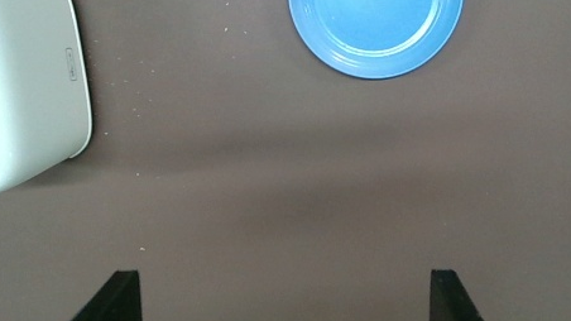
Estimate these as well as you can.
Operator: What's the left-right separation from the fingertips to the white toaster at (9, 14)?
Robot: Should be 27.6 cm left.
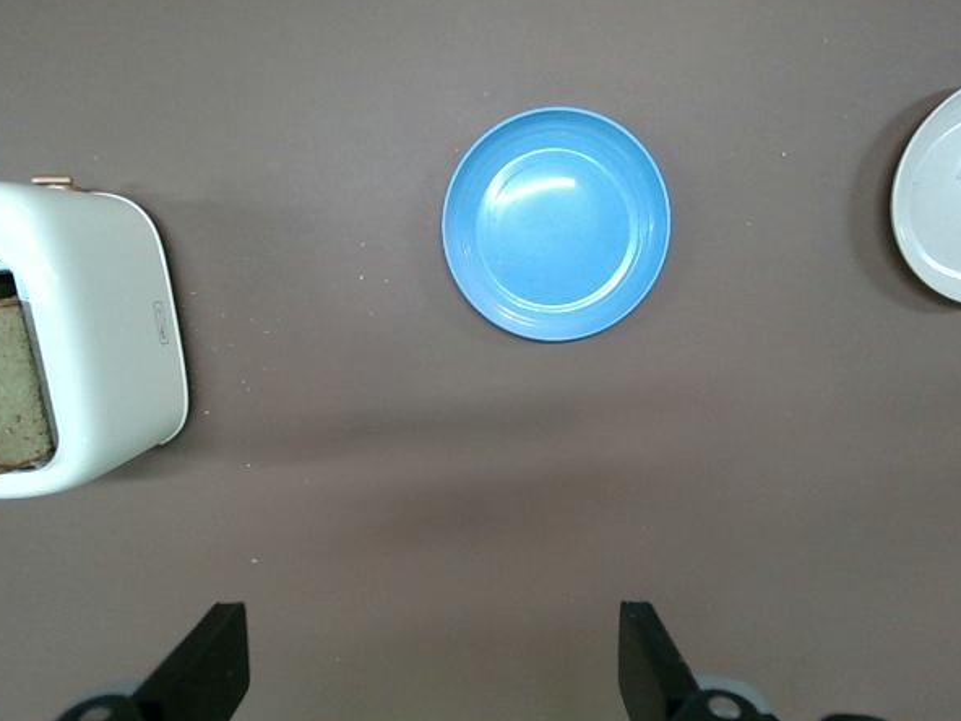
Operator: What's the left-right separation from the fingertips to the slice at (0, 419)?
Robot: Should be 30.1 cm left.
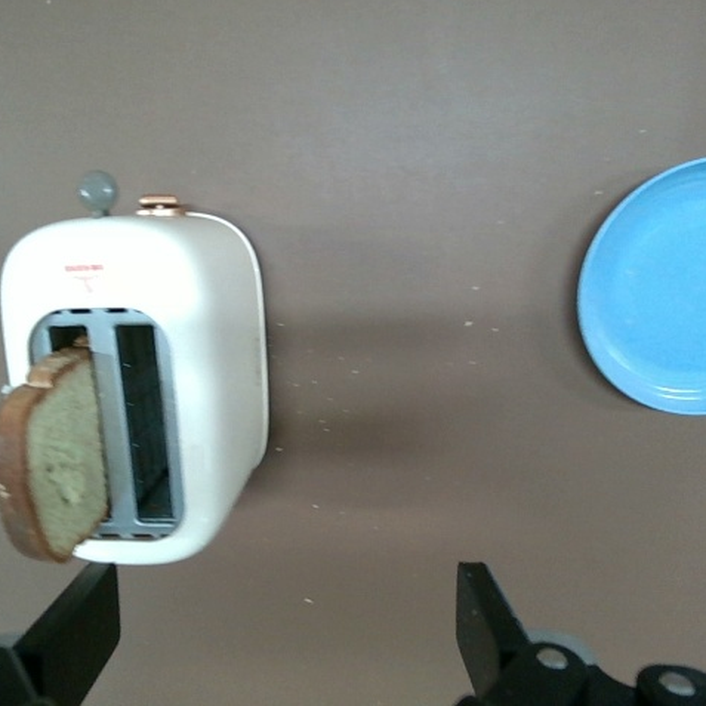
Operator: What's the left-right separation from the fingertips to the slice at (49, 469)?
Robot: Should be 13.5 cm left.
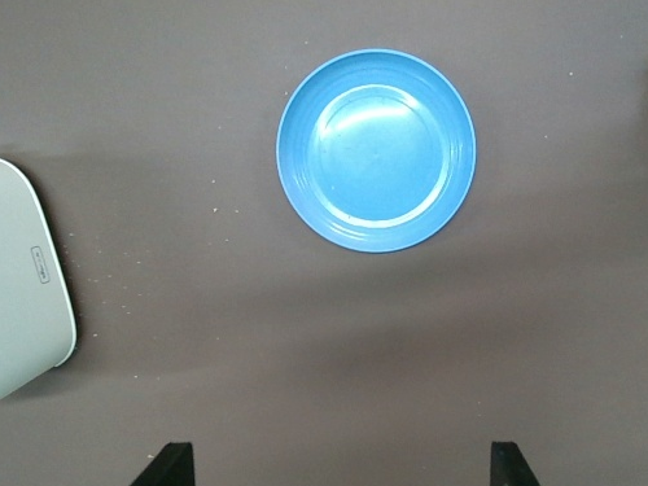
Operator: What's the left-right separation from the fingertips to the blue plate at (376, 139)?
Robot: Should be 1.0 cm right.
